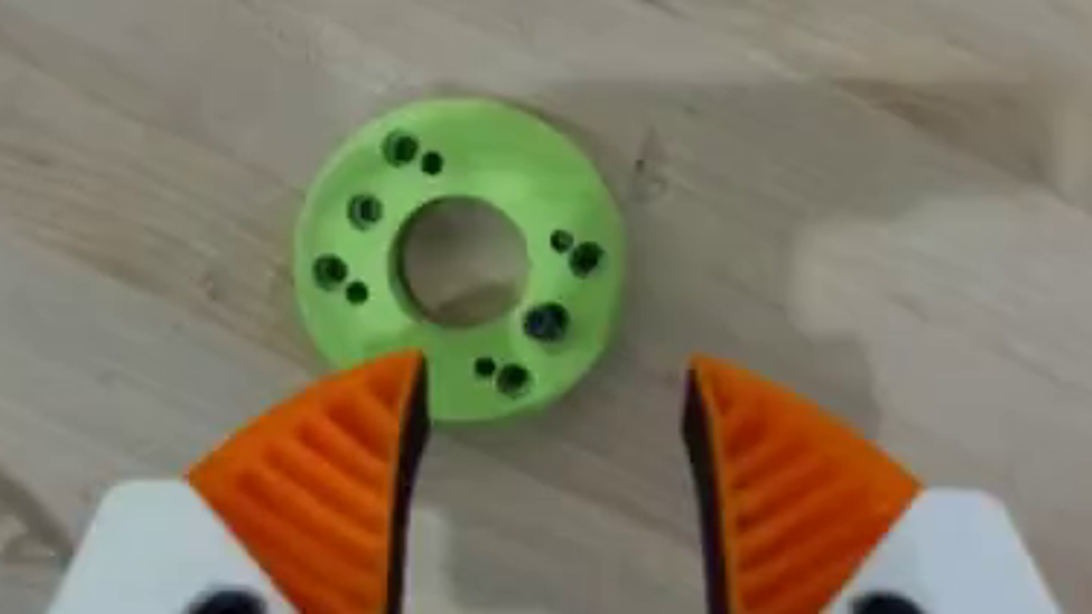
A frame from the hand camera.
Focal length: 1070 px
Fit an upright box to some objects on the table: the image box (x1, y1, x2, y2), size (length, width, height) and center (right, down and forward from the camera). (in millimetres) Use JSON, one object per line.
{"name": "green ring", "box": [294, 99, 626, 422], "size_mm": [86, 81, 21], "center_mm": [-22, -14, 293]}

